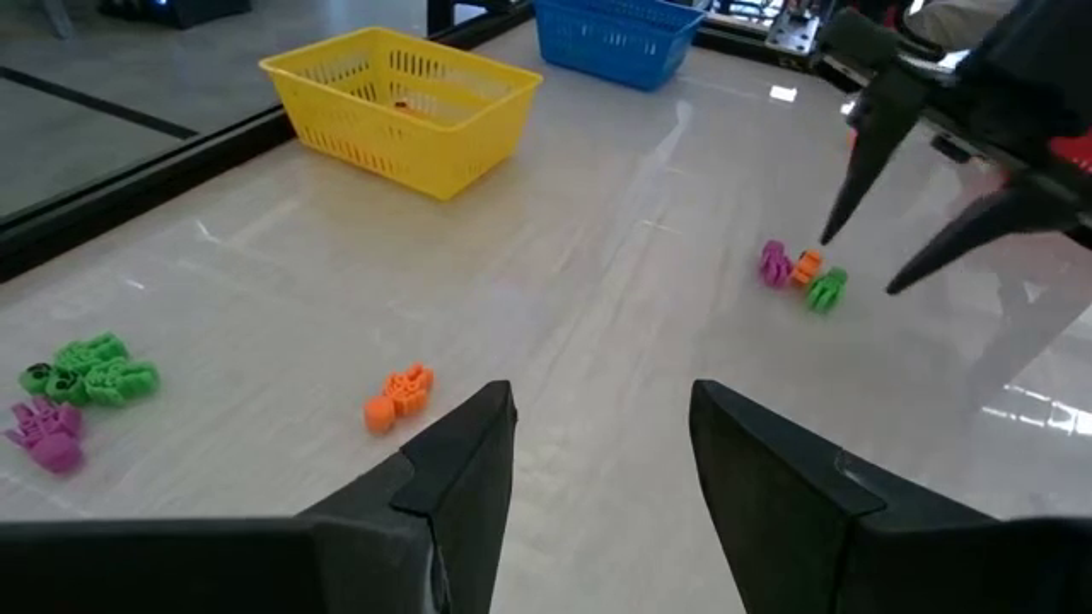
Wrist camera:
Query: Is the yellow basket at (381, 121) small enough across to fit between gripper fingers set to 80 millimeters?
A. No
B. Yes
Result: A
Query: Imagine someone sliding the yellow basket at (381, 121) over to the blue basket at (616, 40). Right or left, in the image?
A. left
B. right
Result: B
Query: The blue basket at (616, 40) is fixed. To meet it, should the yellow basket at (381, 121) go farther from the camera or closer to the camera? Choose one of those two.
A. farther
B. closer
Result: A
